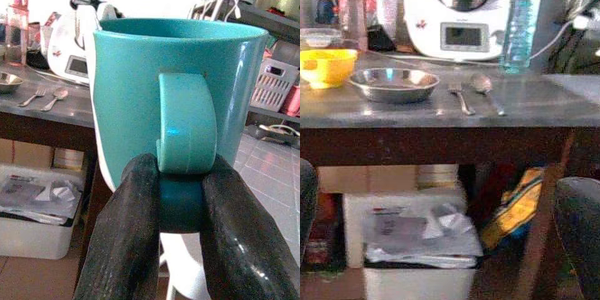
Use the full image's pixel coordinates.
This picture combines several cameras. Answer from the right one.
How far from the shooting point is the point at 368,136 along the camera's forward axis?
21.09 inches

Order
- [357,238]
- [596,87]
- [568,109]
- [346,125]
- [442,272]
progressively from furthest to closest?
[357,238], [442,272], [596,87], [568,109], [346,125]

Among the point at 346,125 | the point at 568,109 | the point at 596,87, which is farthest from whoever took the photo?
the point at 596,87

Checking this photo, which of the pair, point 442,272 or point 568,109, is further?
point 442,272

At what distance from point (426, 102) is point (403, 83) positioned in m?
0.090

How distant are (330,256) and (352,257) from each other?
0.080m

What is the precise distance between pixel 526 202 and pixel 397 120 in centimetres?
55.6

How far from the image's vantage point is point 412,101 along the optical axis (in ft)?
1.959

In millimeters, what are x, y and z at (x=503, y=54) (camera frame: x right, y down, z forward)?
(124, -224, 887)

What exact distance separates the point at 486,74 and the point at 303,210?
795 mm

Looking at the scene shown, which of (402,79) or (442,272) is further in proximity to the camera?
(442,272)

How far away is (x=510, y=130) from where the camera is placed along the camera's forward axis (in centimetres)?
58.9

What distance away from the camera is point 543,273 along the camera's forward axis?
2.556 feet

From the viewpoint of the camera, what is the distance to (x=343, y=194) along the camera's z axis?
113.5 centimetres

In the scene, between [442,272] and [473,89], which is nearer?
[473,89]

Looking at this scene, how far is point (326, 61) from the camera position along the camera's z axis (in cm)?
60.5

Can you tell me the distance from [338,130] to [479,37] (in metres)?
0.534

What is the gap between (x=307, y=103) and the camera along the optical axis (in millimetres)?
569

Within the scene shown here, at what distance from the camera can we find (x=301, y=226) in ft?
0.277

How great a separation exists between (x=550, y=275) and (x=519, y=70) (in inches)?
18.14

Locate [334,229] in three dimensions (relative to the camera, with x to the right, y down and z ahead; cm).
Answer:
(-37.5, 25.7, 115.5)

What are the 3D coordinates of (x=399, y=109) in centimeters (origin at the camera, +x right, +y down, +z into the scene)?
(-8.0, -6.3, 57.3)

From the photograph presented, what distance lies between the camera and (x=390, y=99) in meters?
0.573
